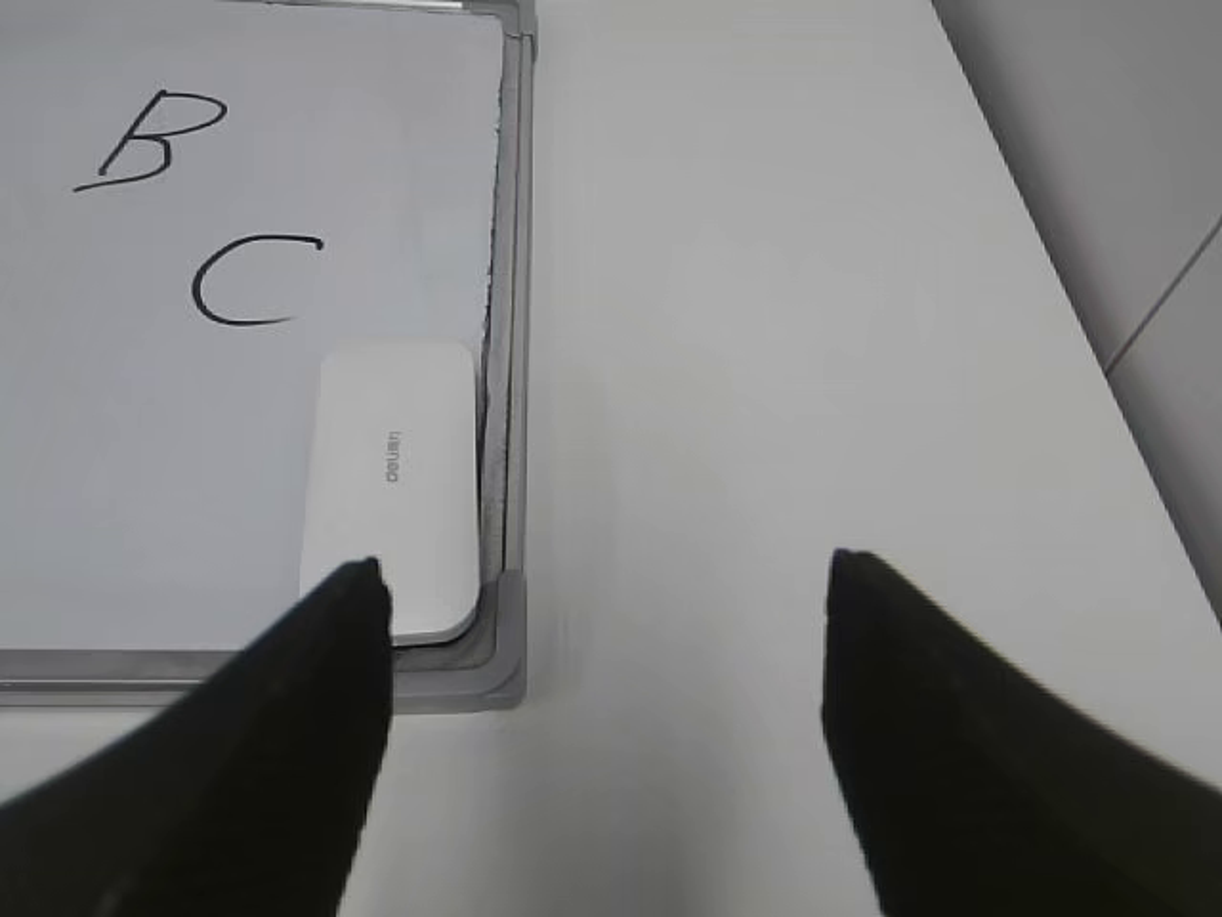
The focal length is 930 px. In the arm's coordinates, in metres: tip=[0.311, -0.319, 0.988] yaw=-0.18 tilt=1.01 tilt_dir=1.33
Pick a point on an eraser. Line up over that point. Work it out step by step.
Eraser: at (392, 490)
Spot straight below the gripper: (532, 865)
Gap right in the picture ≈ -0.054 m
Gap up in the picture ≈ 0.119 m
Picture right, in the arm's axes = (cos(yaw), sin(yaw)) = (cos(-0.18), sin(-0.18)) = (0.984, -0.179)
Picture up, in the arm's axes = (-sin(yaw), cos(yaw)) = (0.179, 0.984)
Move = gap right × picture right + gap up × picture up = -0.054 × (0.984, -0.179) + 0.119 × (0.179, 0.984) = (-0.032, 0.127) m
Goal = tip + move = (0.311, -0.319) + (-0.032, 0.127) = (0.279, -0.192) m
Distance to move = √((-0.032)² + 0.127²) = 0.131 m
Lined up before moving (within 0.02 m)? 0.131 ≥ 0.02, so no
